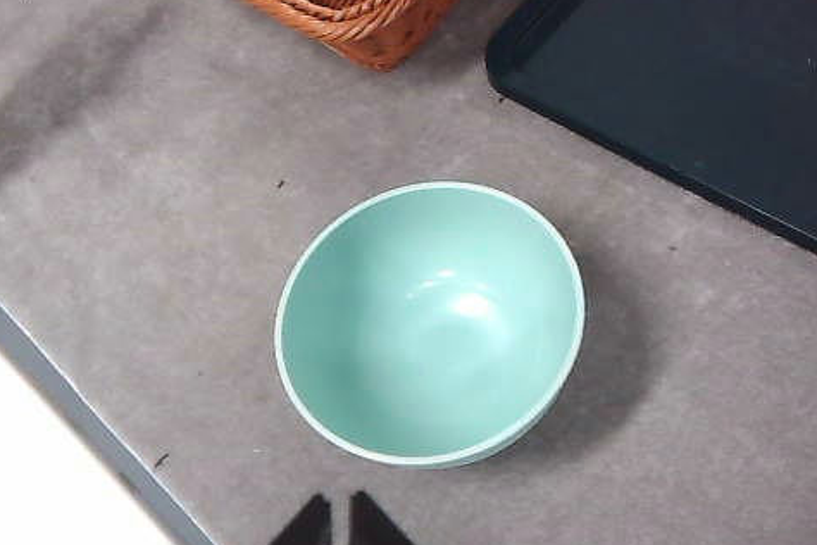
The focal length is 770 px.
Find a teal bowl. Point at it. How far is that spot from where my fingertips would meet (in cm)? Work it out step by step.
Where the fingertips would meet: at (342, 519), depth ≈ 12.3 cm
Teal bowl: at (430, 323), depth ≈ 35.0 cm
Ahead = object depth - fingertip depth = 35.0 - 12.3 = 22.7 cm
Right of the fingertips ≈ 4.1 cm
Down from the fingertips ≈ -3.4 cm
Straight-line distance = sqrt(ahead^2 + right^2 + down^2) = sqrt(22.7^2 + 4.1^2 + (-3.4)^2) = 23.3 cm
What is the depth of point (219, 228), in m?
0.417
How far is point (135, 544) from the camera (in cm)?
35.7
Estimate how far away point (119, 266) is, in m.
0.427
